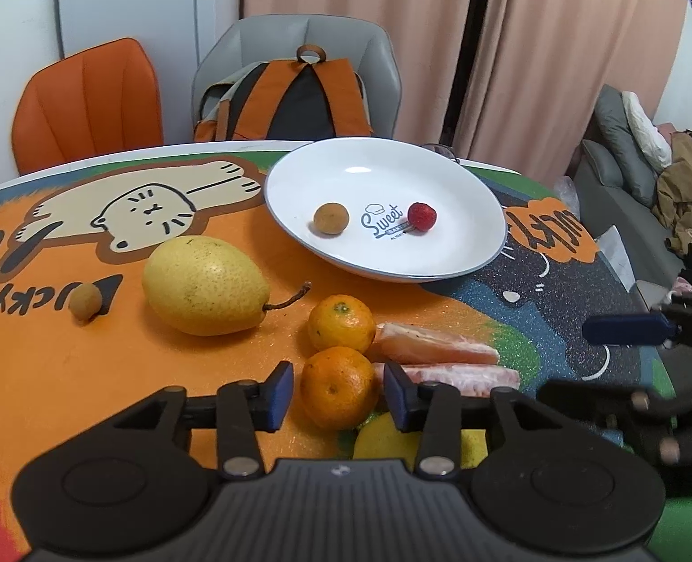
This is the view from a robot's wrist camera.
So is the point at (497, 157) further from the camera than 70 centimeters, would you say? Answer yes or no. Yes.
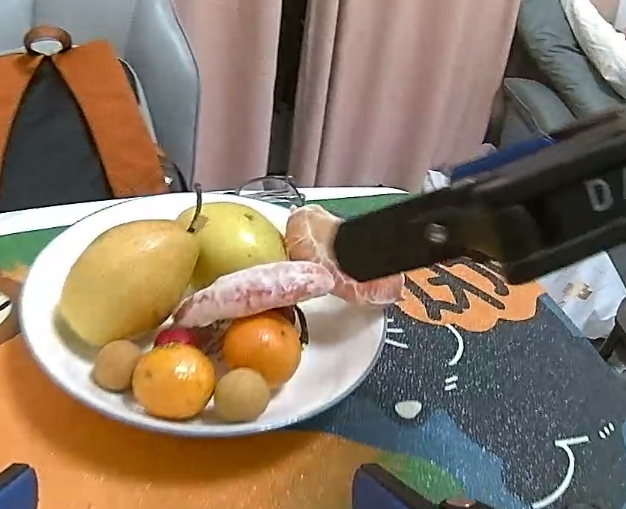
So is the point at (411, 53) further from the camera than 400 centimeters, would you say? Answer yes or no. No.
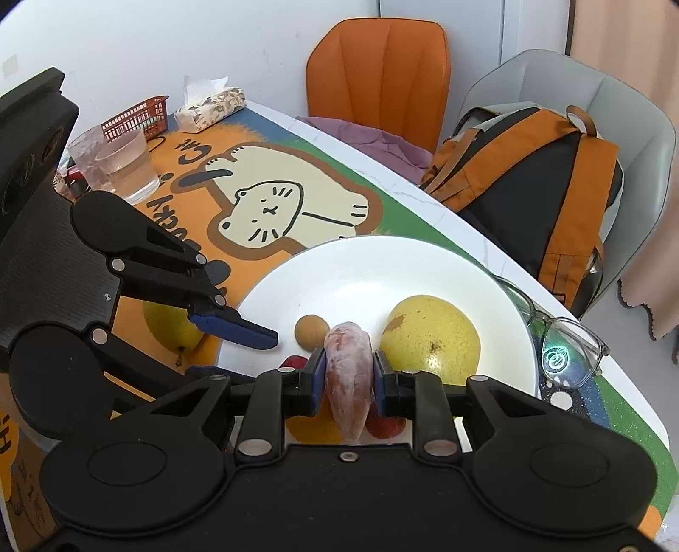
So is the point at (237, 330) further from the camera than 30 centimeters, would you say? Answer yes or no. No.
